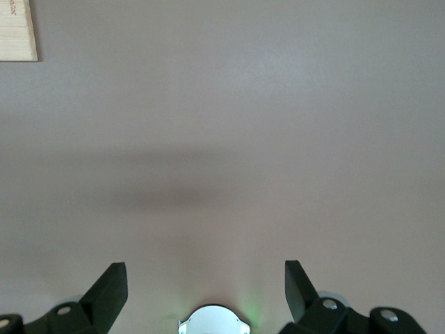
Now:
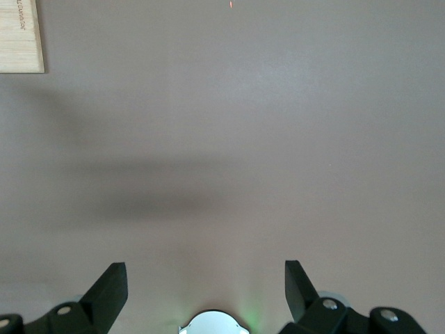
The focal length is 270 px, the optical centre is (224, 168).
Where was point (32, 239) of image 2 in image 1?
[29, 233]
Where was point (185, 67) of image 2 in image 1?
[185, 55]
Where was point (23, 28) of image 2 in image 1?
[14, 13]
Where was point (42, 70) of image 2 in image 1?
[35, 58]
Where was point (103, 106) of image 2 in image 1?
[100, 96]
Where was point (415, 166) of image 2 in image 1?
[422, 160]
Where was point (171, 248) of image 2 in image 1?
[170, 242]
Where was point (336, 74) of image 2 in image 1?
[342, 63]
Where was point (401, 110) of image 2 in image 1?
[409, 101]
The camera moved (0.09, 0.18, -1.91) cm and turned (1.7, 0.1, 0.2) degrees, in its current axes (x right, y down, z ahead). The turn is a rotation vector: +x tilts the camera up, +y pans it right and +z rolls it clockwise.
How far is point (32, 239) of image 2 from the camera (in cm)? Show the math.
Same point in image 1: (29, 233)
Lens distortion: small
Without the rotation = (29, 233) rotated by (-1.7, -0.1, -0.2) degrees = (27, 242)
Disparity in x = 27 - 32 = -5 px, too small to triangulate
Depth ≈ 68.0 cm
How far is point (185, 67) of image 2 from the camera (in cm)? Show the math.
Same point in image 1: (185, 55)
Lens distortion: small
Without the rotation = (185, 55) rotated by (-1.7, -0.1, -0.2) degrees = (185, 64)
Disparity in y = 64 - 67 = -3 px, too small to triangulate
Depth ≈ 58.4 cm
